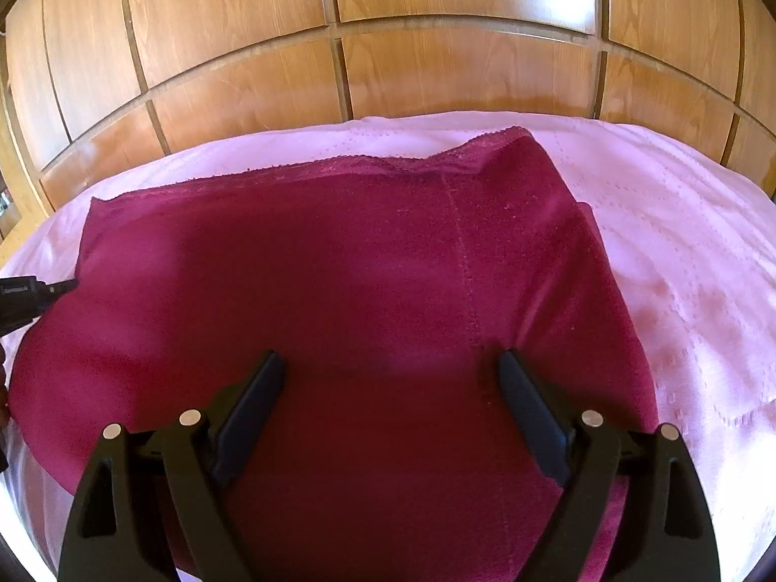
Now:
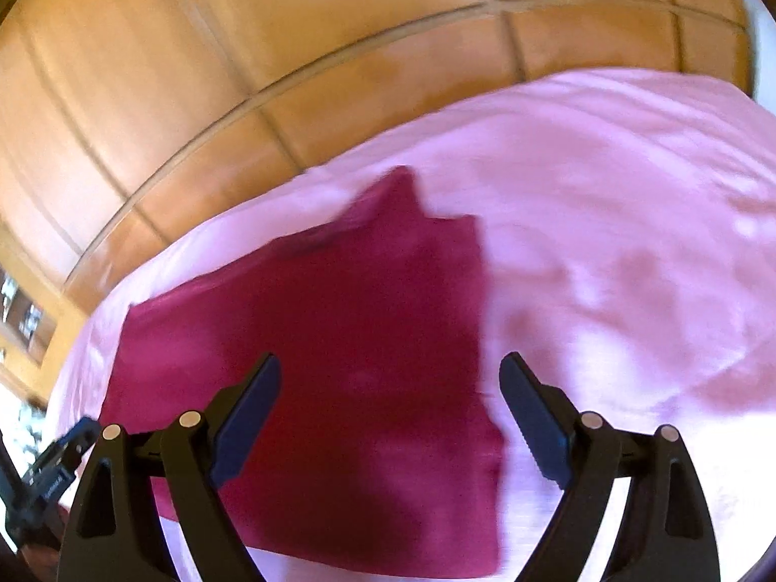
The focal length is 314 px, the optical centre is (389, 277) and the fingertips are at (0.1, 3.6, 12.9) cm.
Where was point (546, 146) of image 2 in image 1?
[630, 176]
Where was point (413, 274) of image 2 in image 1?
[529, 241]
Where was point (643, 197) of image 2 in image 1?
[707, 248]
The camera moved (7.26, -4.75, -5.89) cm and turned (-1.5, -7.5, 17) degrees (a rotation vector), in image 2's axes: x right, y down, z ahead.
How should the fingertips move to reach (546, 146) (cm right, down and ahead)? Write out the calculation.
Match in image 1: (630, 176)
Lens distortion: too large to triangulate
Depth by eye: about 25.3 cm
Right of the camera: about 15.1 cm
Down from the camera: about -12.5 cm
Offset = (right, down, depth) - fingertips = (15.1, -12.5, 25.3) - (0.1, 3.6, 12.9) = (15.0, -16.1, 12.4) cm
Between the fingers? no
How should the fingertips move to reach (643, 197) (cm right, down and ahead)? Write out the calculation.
Match in image 1: (707, 248)
Lens distortion: too large to triangulate
Depth by eye: about 17.7 cm
Right of the camera: about 19.7 cm
Down from the camera: about -6.2 cm
Offset = (right, down, depth) - fingertips = (19.7, -6.2, 17.7) - (0.1, 3.6, 12.9) = (19.6, -9.8, 4.8) cm
Between the fingers? no
